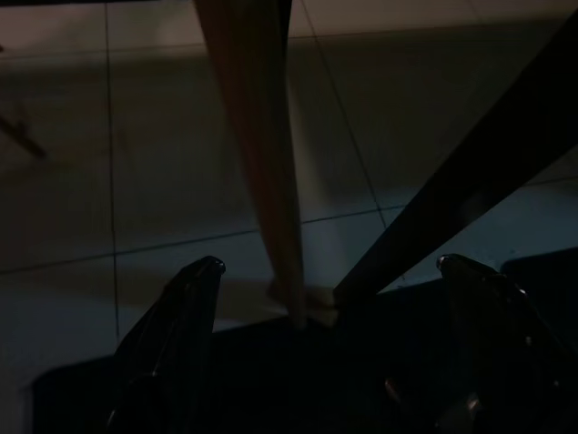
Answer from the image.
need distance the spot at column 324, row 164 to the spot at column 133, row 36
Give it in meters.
0.630

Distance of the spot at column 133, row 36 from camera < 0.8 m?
No

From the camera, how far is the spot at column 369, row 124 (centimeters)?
93.6

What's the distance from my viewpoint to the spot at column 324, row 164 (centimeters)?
87.6

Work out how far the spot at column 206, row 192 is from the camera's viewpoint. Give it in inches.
32.4

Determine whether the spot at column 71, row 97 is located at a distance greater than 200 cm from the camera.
No

